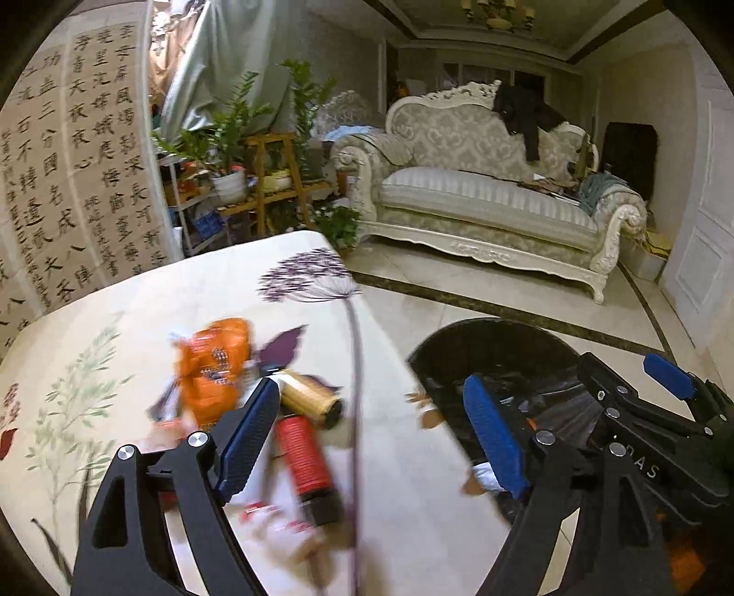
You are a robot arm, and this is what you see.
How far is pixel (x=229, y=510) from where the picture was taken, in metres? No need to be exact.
Approx. 0.13 m.
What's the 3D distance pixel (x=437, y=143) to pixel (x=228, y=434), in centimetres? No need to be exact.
Approx. 215 cm.
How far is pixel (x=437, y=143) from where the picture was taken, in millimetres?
Approx. 1750 mm.
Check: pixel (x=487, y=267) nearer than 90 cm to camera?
Nope.
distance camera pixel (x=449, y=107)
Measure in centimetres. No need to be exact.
Approx. 163 cm.
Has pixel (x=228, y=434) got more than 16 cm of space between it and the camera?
Nope.
